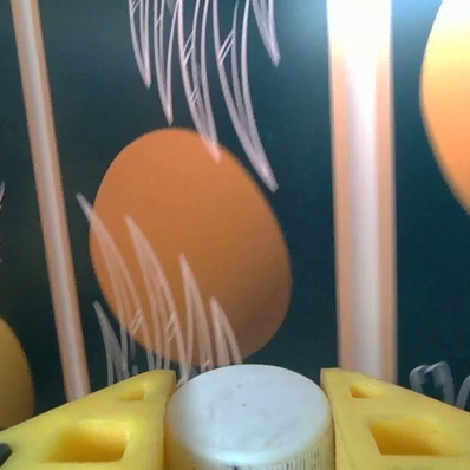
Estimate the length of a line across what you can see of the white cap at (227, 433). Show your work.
Physical size ≈ 2.8 cm
Opposite edges: (167, 433), (332, 433)
Size in pixels = 332 - 167 = 165 px
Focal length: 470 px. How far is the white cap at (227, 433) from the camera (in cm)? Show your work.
Distance = focal length * physical size / size in pixels = 470 * 2.8 / 165 = 8.0 cm
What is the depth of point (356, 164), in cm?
33.9
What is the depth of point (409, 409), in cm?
7.2
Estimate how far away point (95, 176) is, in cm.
47.7
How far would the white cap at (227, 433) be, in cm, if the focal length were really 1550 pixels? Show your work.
Distance = focal length * physical size / size in pixels = 1550 * 2.8 / 165 = 26.3 cm
